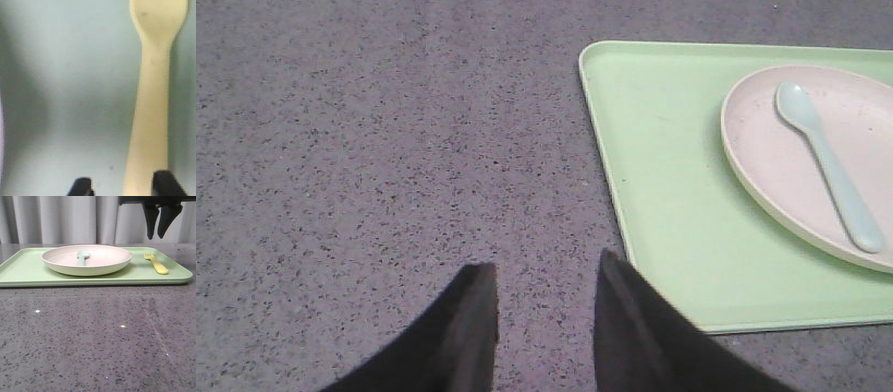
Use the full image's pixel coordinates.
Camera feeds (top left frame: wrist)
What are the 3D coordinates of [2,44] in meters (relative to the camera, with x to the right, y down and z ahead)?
(-0.042, -0.024, 0.190)

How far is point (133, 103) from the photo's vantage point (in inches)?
7.50

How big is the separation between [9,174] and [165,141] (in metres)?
0.072

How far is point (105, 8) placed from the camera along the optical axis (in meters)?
0.188

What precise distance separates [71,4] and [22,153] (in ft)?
0.232

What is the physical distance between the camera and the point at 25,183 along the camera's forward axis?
0.637 ft

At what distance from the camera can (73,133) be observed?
19.2cm

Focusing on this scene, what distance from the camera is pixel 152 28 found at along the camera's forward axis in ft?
0.601

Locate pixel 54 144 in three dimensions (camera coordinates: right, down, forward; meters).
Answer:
(-0.019, 0.021, 0.192)

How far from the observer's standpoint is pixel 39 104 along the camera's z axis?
0.628 feet

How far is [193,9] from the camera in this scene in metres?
0.187

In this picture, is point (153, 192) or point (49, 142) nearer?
point (153, 192)

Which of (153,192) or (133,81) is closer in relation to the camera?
(153,192)

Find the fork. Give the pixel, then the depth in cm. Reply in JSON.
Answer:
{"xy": [153, 68], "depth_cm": 18.3}

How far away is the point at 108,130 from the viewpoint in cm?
19.1

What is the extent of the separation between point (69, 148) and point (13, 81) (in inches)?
1.56
